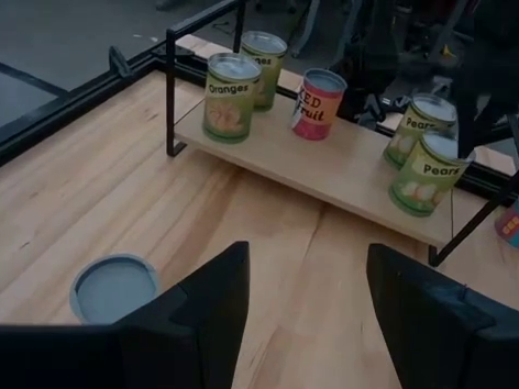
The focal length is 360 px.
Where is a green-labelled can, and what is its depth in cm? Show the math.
Pixel: (432, 169)
Edge pixels: (404, 210), (454, 138)
Apparent size = √((454 − 404)² + (210 − 138)²) = 88 px
Physical size ≈ 10.7 cm
Distance = focal length × physical size / apparent size = 360 × 10.7 / 88 = 43.8 cm
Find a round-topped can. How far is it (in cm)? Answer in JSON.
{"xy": [430, 114], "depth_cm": 47.9}
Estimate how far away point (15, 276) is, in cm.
35.2
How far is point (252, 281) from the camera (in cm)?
40.6
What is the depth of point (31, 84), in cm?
202.8
